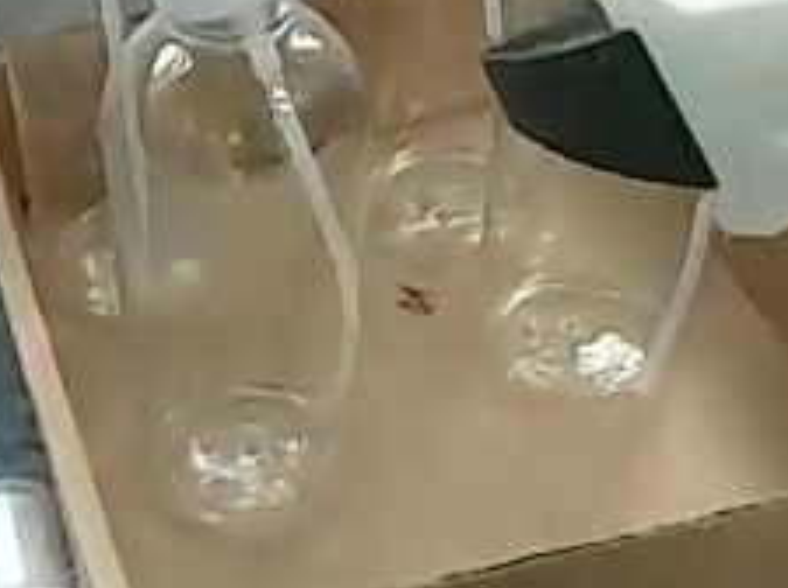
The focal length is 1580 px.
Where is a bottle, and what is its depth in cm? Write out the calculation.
Pixel: (246, 78)
Edges: (135, 107), (357, 82)
Apparent size = √((357 - 135)² + (107 - 82)²) = 223 px
Physical size ≈ 3.3 cm
Distance = focal length · physical size / apparent size = 1580 · 3.3 / 223 = 23.4 cm
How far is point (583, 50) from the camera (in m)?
0.209
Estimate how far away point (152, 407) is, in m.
0.301
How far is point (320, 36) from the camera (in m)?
0.230
